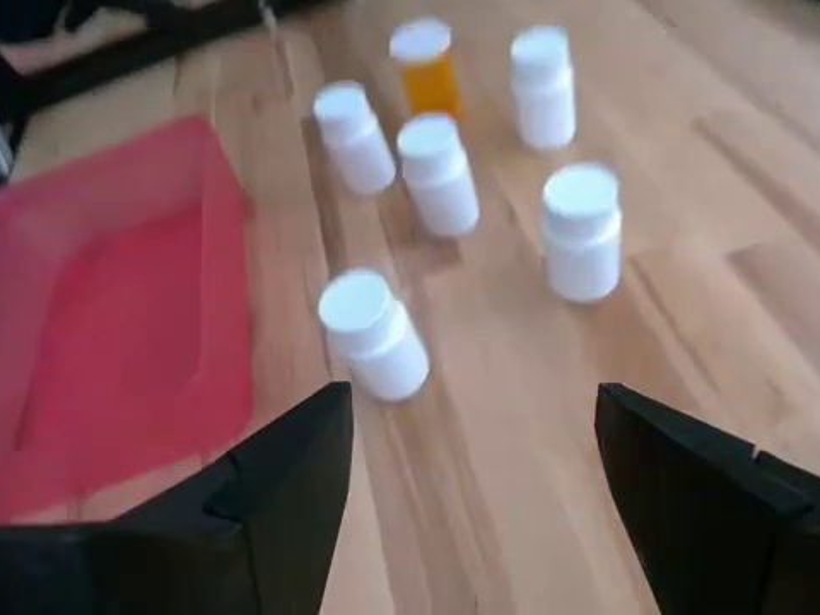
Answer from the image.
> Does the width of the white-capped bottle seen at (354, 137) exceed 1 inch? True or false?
true
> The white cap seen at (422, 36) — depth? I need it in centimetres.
40.0 centimetres
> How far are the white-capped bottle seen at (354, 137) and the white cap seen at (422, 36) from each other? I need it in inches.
3.8 inches
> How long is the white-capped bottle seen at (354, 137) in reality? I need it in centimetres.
7.8 centimetres
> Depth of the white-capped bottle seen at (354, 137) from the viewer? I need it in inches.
14.7 inches
